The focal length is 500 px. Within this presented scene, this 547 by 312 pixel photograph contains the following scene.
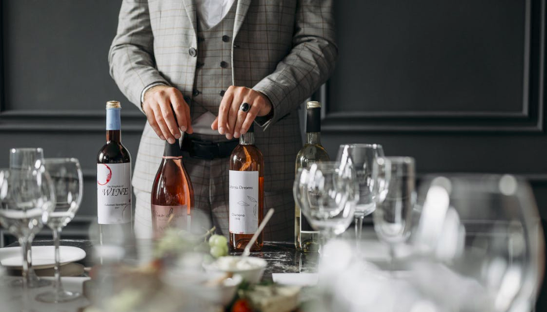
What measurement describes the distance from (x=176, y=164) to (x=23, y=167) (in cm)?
30

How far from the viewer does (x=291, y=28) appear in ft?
4.58

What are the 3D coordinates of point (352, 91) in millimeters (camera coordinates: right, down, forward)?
(347, -282, 2199)

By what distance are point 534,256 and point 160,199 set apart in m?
0.77

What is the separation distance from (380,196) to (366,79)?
5.39 feet

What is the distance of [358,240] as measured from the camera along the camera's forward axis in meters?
0.88

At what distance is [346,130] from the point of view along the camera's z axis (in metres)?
2.19

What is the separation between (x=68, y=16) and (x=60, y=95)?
0.36 m

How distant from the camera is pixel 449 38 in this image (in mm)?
2186

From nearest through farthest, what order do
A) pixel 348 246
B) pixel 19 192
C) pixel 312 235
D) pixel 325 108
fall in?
pixel 19 192 → pixel 348 246 → pixel 312 235 → pixel 325 108

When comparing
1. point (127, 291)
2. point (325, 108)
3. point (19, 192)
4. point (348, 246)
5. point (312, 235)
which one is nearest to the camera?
point (127, 291)

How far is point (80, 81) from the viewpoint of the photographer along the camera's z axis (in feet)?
7.53

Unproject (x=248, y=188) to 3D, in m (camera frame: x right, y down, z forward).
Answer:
(-0.04, 0.06, 0.90)

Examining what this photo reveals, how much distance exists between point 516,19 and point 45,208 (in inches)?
82.9

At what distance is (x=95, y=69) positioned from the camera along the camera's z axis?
7.49 ft

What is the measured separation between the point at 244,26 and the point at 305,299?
89 cm

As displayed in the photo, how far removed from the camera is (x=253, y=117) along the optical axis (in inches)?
40.8

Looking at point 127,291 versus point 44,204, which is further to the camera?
point 44,204

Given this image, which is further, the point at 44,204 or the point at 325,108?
the point at 325,108

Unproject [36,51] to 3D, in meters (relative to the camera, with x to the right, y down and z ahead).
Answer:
(-1.09, -0.48, 2.31)

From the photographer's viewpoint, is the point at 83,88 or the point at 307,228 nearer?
the point at 307,228

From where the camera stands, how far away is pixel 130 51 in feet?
4.47

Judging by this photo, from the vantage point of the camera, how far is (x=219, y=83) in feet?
4.38
